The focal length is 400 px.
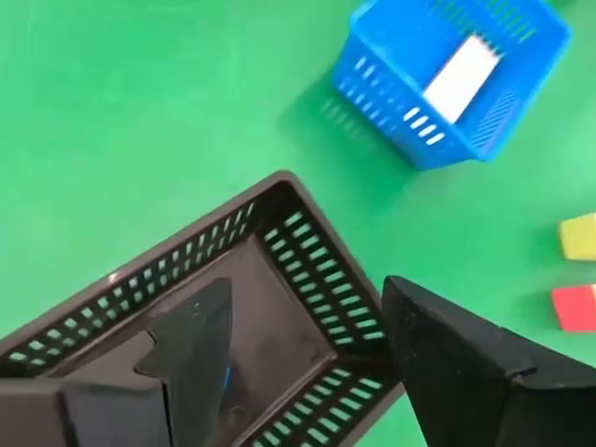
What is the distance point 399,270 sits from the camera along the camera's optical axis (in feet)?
0.87

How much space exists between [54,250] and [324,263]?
135mm

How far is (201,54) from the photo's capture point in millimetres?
250

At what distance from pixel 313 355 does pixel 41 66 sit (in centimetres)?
22.0

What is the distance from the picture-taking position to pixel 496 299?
288mm

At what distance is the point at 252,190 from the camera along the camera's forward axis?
18.0 centimetres

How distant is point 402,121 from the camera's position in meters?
0.26

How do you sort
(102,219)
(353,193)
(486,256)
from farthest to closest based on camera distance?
(486,256)
(353,193)
(102,219)

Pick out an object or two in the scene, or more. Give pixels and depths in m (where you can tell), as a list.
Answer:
- blue block (227, 374)
- black tray (279, 266): 0.227 m

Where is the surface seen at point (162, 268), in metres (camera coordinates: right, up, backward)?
(-0.059, -0.020, -0.170)

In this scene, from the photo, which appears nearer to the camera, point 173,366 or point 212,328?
point 173,366

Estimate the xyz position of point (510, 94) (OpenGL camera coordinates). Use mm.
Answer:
(143, 86, -280)

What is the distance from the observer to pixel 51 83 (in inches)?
8.31

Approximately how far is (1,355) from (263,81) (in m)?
0.21

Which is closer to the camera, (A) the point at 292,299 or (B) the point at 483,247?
(A) the point at 292,299

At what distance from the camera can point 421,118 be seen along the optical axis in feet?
0.82

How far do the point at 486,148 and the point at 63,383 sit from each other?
0.830 feet

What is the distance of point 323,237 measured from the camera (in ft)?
0.63
